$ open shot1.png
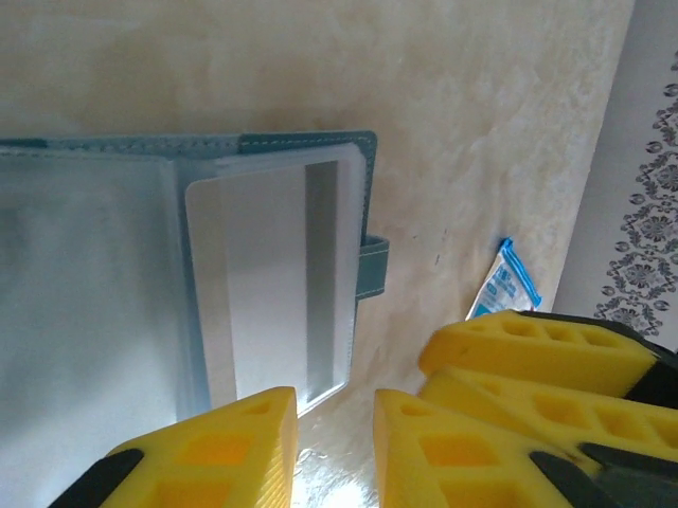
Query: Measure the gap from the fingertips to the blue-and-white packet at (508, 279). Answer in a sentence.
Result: I estimate 0.265 meters.
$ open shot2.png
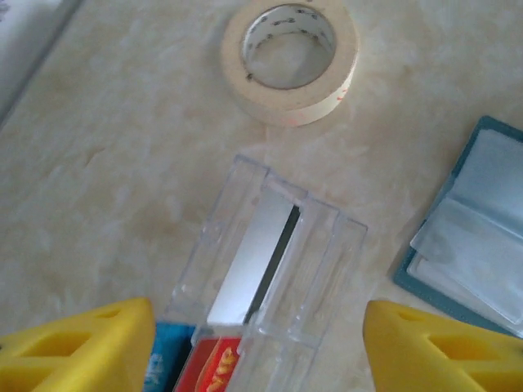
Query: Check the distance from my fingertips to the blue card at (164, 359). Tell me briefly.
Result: About 0.123 meters from the blue card at (164, 359).
